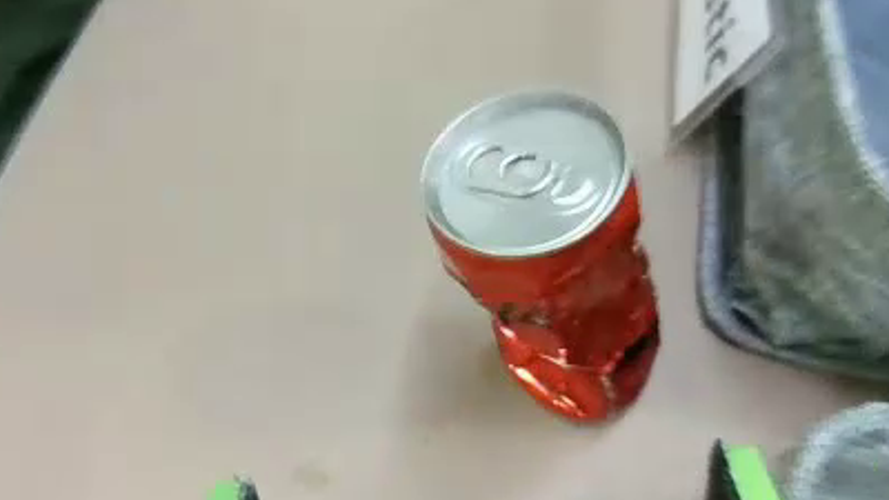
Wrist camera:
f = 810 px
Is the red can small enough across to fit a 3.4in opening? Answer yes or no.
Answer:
Yes.
